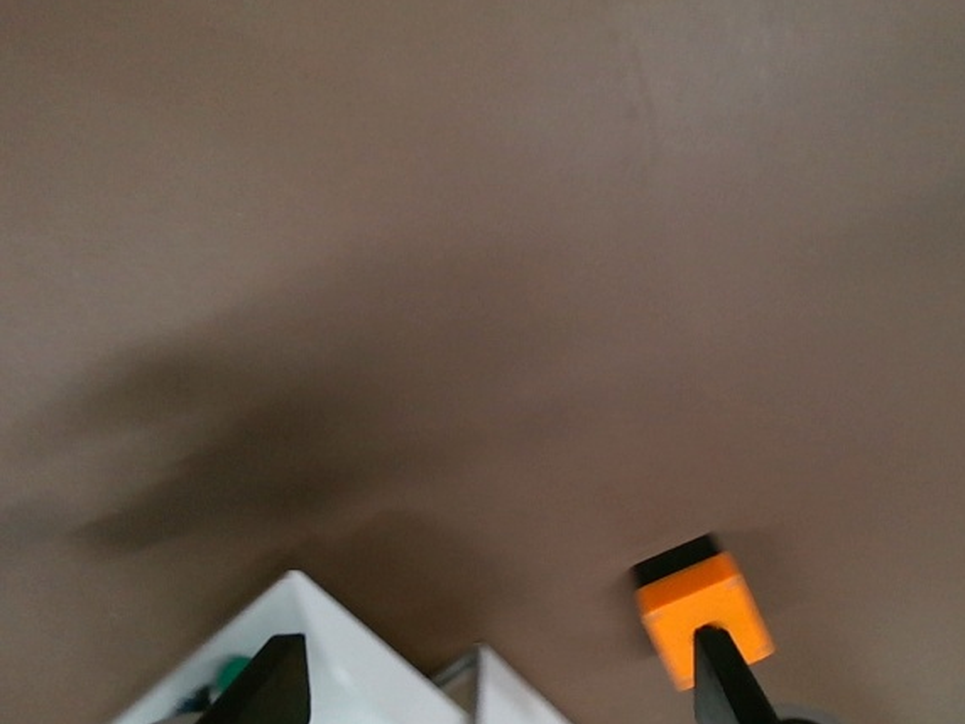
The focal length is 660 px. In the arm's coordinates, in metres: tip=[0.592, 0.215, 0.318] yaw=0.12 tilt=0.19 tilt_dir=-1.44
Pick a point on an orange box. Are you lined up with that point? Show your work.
Orange box: pixel (693, 586)
Spot straight below the gripper: (523, 350)
Offset right in the image ≈ 0.121 m
Offset up in the image ≈ -0.163 m
Image right, in the arm's axes = (cos(yaw), sin(yaw)) = (cos(0.12), sin(0.12)) = (0.993, 0.120)
Image up, in the arm's axes = (-sin(yaw), cos(yaw)) = (-0.120, 0.993)
Move = offset right × image right + offset up × image up = 0.121 × (0.993, 0.120) + (-0.163) × (-0.120, 0.993) = (0.140, -0.147) m
Goal = tip + move = (0.592, 0.215) + (0.140, -0.147) = (0.732, 0.068) m
Distance to move = √(0.140² + (-0.147)²) = 0.203 m
Lined up (within 0.02 m)? 0.203 ≥ 0.02, so no
